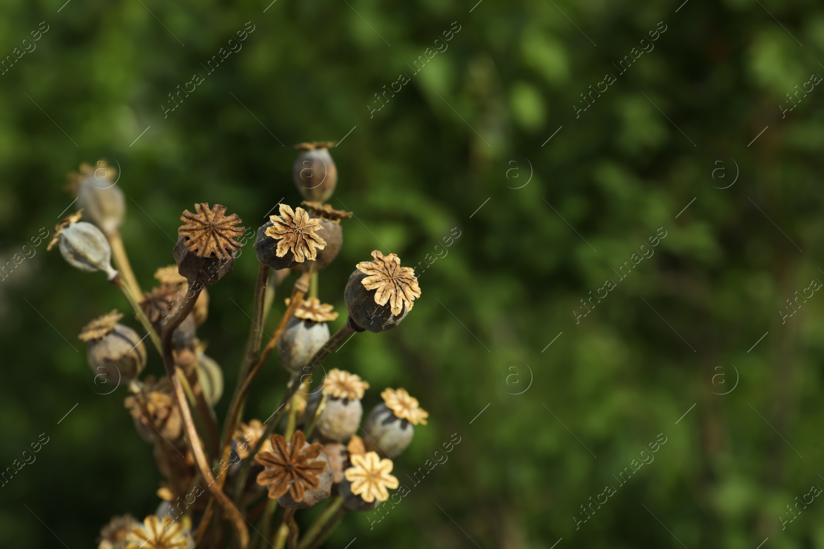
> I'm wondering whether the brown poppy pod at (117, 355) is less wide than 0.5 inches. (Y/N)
N
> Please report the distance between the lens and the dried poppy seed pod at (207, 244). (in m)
0.407
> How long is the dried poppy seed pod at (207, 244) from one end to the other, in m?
0.037
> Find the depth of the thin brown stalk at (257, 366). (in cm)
44.4
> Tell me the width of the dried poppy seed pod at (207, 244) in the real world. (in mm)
26
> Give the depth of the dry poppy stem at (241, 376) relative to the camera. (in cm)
45.1
